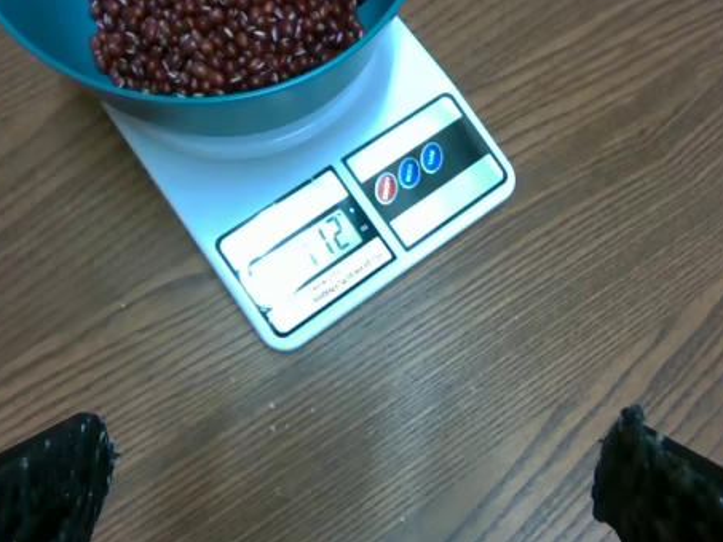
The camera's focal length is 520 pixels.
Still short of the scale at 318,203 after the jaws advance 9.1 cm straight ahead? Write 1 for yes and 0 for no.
1
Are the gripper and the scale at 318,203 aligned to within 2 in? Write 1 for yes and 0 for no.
1
